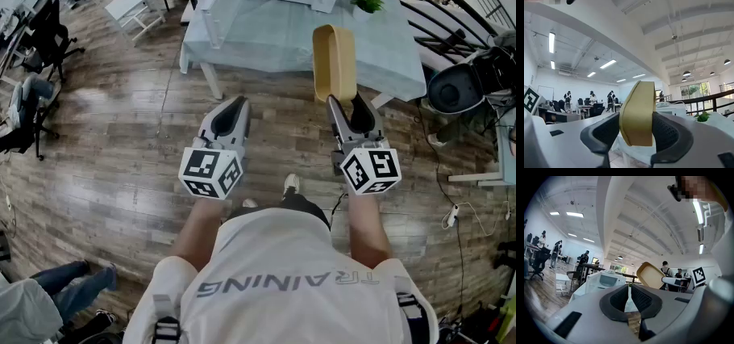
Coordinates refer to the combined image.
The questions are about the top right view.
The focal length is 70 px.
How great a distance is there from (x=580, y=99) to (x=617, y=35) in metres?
5.683

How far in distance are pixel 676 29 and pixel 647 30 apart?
1355 millimetres

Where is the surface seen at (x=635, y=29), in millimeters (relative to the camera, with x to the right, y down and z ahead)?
(175, -1830, 1909)

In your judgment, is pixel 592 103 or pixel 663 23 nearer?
pixel 663 23

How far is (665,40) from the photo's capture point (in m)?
2.855

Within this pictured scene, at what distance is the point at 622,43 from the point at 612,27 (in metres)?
0.416

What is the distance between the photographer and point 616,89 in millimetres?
7017

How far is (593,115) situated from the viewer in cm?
202.1

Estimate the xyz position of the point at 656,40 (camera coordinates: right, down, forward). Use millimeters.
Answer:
(1322, -2184, 2920)

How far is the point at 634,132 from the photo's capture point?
3.46 inches

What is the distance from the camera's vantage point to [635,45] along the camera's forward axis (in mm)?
1811

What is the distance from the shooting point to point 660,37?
272.2 centimetres

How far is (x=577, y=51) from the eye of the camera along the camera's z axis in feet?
9.911

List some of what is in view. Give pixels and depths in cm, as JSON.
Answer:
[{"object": "container", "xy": [639, 112], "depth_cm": 9.2}]

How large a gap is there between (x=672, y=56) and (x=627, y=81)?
177.79 inches

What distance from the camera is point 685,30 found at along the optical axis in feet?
6.514

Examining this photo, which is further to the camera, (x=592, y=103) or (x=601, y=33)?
(x=592, y=103)
